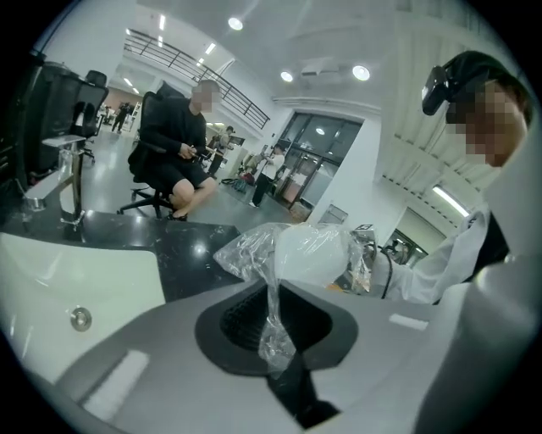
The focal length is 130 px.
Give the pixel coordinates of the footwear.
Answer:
[313,255]

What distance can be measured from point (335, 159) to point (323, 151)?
643 mm

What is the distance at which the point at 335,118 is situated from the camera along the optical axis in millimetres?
4096

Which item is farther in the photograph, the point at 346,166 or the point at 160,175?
the point at 346,166

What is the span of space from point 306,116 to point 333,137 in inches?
71.43

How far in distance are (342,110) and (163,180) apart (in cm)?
586.7

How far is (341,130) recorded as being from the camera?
400.8 centimetres

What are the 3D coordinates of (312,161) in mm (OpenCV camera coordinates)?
(1625, -2148, 4622)

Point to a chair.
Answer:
[151, 107]

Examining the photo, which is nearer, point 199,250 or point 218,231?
point 199,250

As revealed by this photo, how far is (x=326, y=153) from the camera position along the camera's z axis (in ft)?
14.099

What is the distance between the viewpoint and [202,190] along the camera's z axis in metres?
1.023

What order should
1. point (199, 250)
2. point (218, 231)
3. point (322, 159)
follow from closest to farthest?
point (199, 250) < point (218, 231) < point (322, 159)

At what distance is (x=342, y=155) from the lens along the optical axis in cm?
396.4

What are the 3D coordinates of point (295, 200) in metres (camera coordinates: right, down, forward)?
(0.918, -0.619, 4.811)

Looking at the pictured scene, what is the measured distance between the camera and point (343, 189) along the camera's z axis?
11.716 feet

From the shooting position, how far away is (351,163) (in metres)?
3.489

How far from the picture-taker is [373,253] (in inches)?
13.06

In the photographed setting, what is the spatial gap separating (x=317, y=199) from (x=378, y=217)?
2046 millimetres
